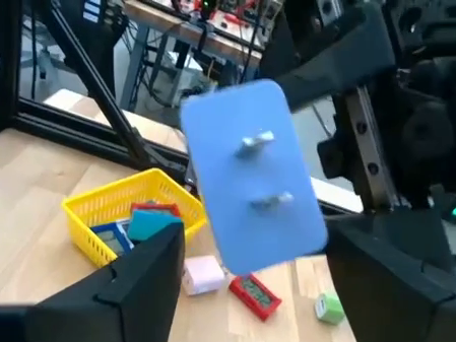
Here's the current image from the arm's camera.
How far to the side of the end effector does the yellow tray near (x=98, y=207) lie (mm)? Return JSON. Count right as positive.
Answer:
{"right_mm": -171}
Guess how far the yellow tray is from the lens. Answer in mm. Return JSON.
Answer:
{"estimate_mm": 404}
